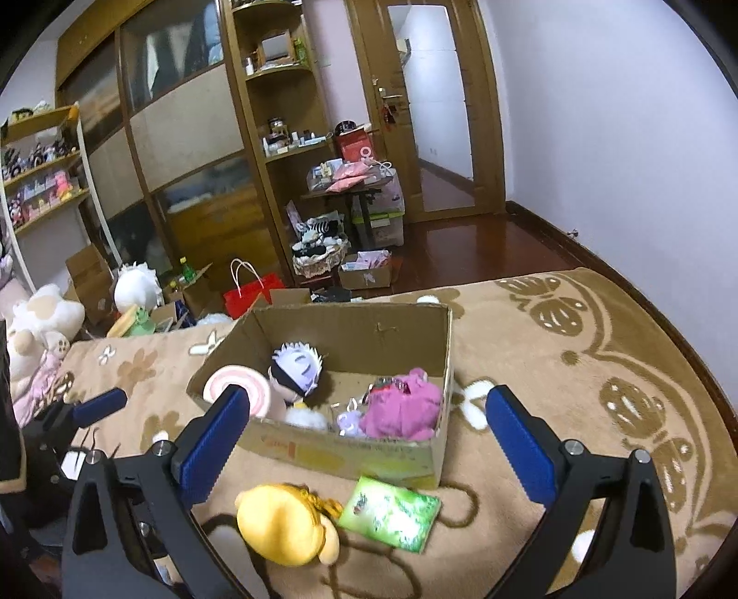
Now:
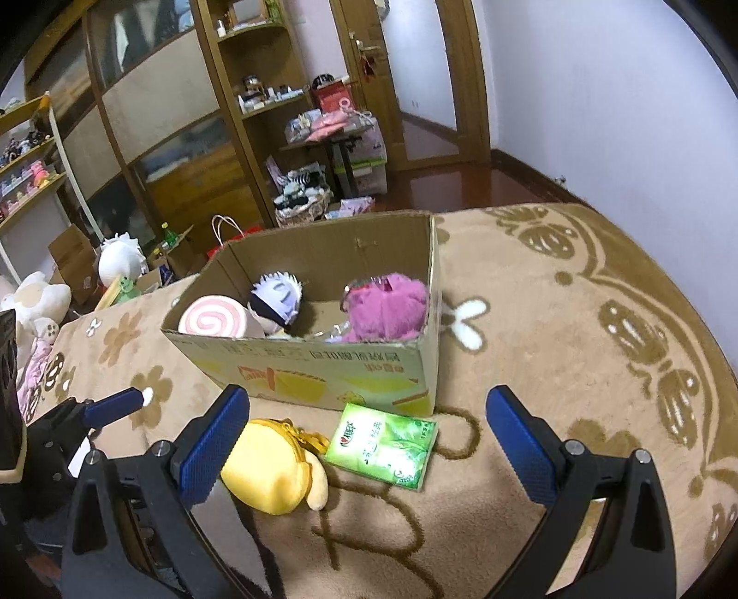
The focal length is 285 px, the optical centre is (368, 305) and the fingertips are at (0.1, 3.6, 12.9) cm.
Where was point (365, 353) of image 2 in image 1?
[383, 446]
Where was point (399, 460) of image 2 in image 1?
[404, 528]
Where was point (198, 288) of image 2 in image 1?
[221, 353]
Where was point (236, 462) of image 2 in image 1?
[254, 519]
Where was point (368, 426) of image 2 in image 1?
[379, 498]
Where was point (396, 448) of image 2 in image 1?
[403, 519]
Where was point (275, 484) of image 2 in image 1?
[290, 540]
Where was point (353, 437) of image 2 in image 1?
[364, 507]
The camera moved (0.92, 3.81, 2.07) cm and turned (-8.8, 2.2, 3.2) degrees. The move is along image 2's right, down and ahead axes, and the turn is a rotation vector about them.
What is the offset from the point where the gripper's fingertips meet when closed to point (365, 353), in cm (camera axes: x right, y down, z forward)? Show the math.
In image 1: (383, 446)
Lens distortion: too large to triangulate
Depth by eye ≈ 16.4 cm
Right of the camera = (x − centre x) × depth / focal length = (365 − 368) × 16.4 / 285 = -0.2 cm
Down from the camera = (y − centre y) × depth / focal length = (353 − 305) × 16.4 / 285 = 2.8 cm
Offset = (right, down, depth) − fingertips = (-0.2, 2.8, 16.4) − (0.1, 3.6, 12.9) = (-0.3, -0.8, 3.5) cm
Would closing now pinch that exact spot? no
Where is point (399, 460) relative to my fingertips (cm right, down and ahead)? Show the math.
In image 1: (404, 528)
Lens distortion: too large to triangulate
Depth by eye ≈ 17.7 cm
Right of the camera ≈ 2.1 cm
Down from the camera ≈ 10.8 cm
Offset = (right, down, depth) − fingertips = (2.1, 10.8, 17.7) − (0.1, 3.6, 12.9) = (2.0, 7.2, 4.8) cm
Would closing now pinch that exact spot? no
